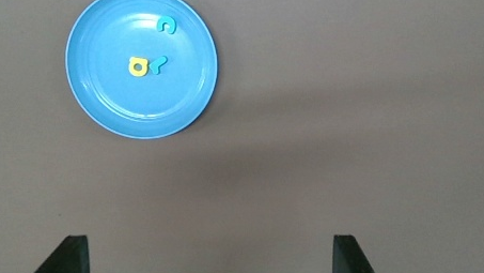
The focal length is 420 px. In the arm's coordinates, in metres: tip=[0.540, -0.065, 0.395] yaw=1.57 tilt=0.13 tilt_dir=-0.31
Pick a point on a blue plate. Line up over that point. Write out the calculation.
Blue plate: at (141, 50)
Where the gripper would land: (242, 71)
Gap right in the picture ~ -0.133 m
Gap up in the picture ~ 0.031 m
Picture right, in the arm's axes = (cos(yaw), sin(yaw)) = (cos(1.57), sin(1.57)) = (0.001, 1.000)
Picture up, in the arm's axes = (-sin(yaw), cos(yaw)) = (-1.000, 0.001)
Move = gap right * picture right + gap up * picture up = -0.133 * (0.001, 1.000) + 0.031 * (-1.000, 0.001) = (-0.031, -0.133) m
Goal = tip + move = (0.540, -0.065) + (-0.031, -0.133) = (0.509, -0.198) m
Distance to move = sqrt((-0.031)**2 + (-0.133)**2) = 0.137 m
Lined up before the move (within 0.02 m)? 0.137 >= 0.02, so no
